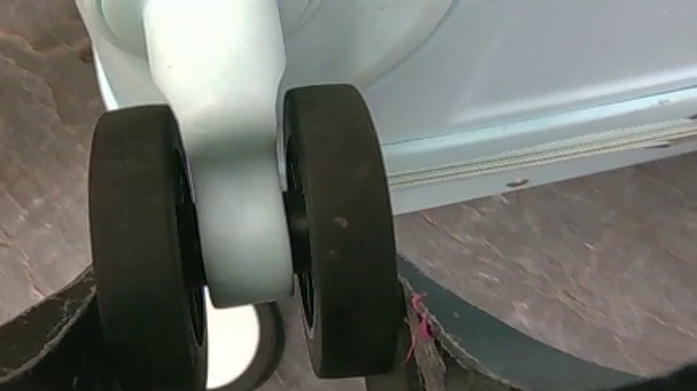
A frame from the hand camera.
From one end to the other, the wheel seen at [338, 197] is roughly 0.05 metres.
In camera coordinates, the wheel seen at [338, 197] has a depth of 0.10 metres.
